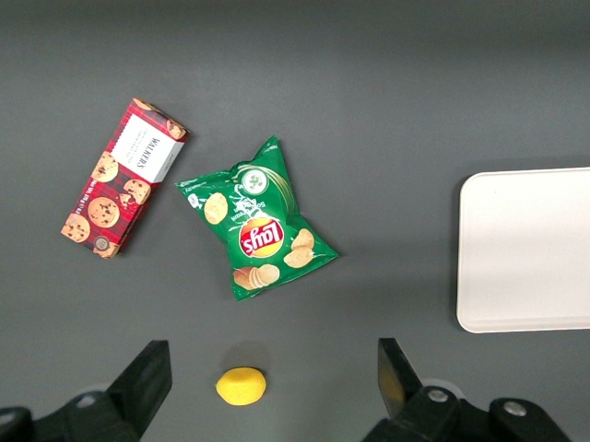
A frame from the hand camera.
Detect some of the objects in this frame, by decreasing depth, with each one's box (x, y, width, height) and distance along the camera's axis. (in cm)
yellow lemon: [216, 367, 50, 38]; 55.7 cm
white rectangular tray: [457, 168, 133, 164]; 54.8 cm
green chip bag: [176, 136, 162, 164]; 49.4 cm
red cookie box: [61, 98, 129, 161]; 48.2 cm

